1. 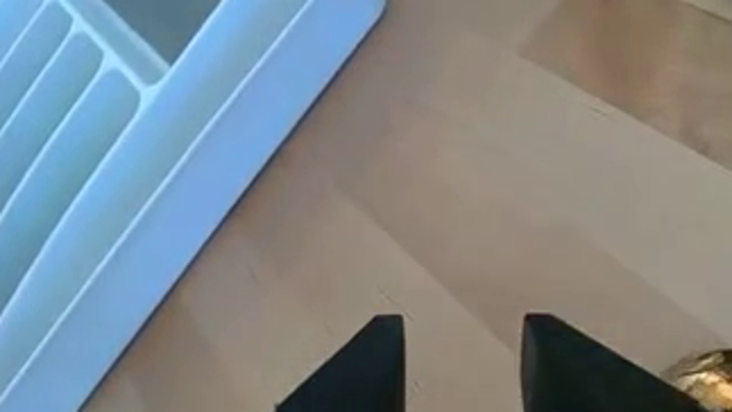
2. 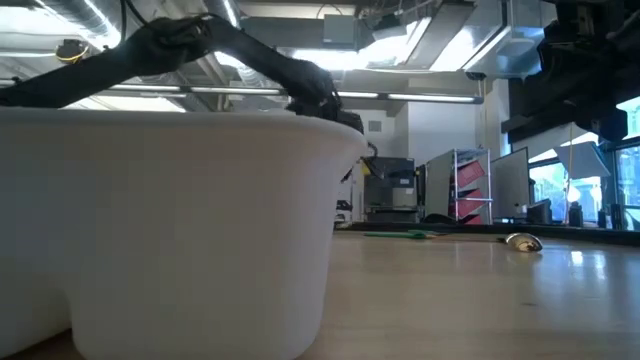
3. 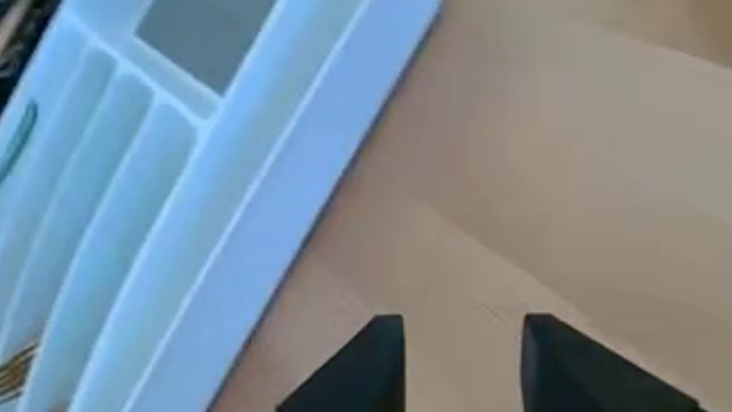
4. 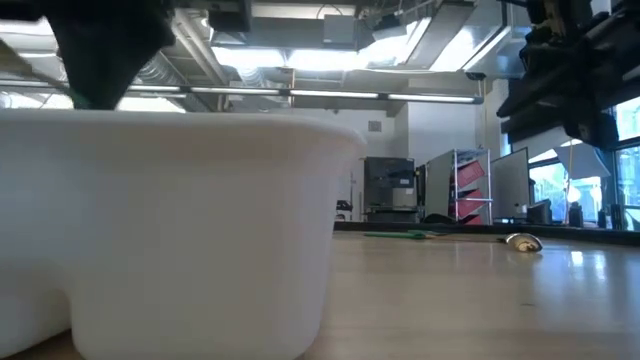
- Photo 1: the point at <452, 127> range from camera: 31.4 centimeters
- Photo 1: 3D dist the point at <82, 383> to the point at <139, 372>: 3.1 centimeters
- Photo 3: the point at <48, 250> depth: 45.4 centimeters
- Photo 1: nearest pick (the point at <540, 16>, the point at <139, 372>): the point at <540, 16>
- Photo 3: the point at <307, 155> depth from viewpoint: 32.4 centimeters
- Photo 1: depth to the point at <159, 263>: 36.3 centimeters
